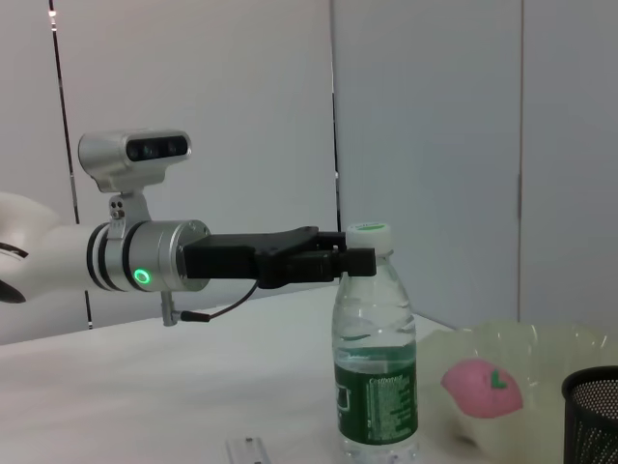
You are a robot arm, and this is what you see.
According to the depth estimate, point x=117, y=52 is 821 mm from the camera.
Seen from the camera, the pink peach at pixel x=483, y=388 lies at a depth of 468 mm.
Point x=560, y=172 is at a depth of 586 mm.
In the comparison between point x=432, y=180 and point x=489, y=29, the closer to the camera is point x=489, y=29.
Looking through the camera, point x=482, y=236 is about 697 mm away.
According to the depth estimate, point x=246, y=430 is 518 mm from the camera.
